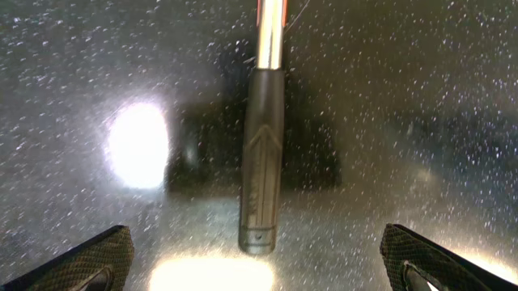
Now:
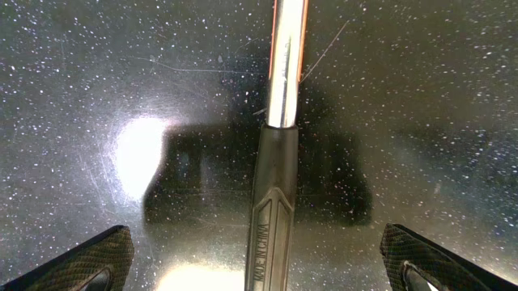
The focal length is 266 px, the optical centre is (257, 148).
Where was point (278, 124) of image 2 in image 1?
[266, 66]
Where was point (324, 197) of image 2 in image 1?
[310, 140]
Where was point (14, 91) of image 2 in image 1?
[19, 43]
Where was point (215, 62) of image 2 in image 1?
[208, 13]
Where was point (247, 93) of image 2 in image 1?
[237, 42]
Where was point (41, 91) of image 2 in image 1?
[44, 43]
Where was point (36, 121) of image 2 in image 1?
[41, 73]
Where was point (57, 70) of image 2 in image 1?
[59, 22]
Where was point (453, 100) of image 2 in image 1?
[422, 47]
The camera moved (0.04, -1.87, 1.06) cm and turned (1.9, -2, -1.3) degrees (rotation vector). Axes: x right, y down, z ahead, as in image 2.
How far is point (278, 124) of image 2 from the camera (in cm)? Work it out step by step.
Match in image 1: (266, 66)
Lens distortion: small
With the camera's turn undone = (266, 66) rotated by (-1.9, 2, 1.3) degrees = (277, 76)
Parallax in y = 76 - 124 = -48 px
Pixels from centre = 76 - 148 = -72 px
Depth = (focal length × move down - pixels from centre × move ahead) / parallax = (266 × (-1.87) - (-72) × 1.06) / (-48) = (-497.42 - (-76.32)) / (-48) = -421.1 / (-48) = 8.8 cm
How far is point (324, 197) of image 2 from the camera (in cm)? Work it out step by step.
Match in image 1: (310, 140)
Lens distortion: small
With the camera's turn undone = (310, 140) rotated by (-1.9, 2, 1.3) degrees = (320, 150)
Parallax in y = 150 - 197 = -47 px
Pixels from centre = 150 - 148 = 2 px
Depth = (focal length × move down - pixels from centre × move ahead) / parallax = (266 × (-1.87) - 2 × 1.06) / (-47) = (-497.42 - 2.12) / (-47) = -499.54 / (-47) = 10.6 cm
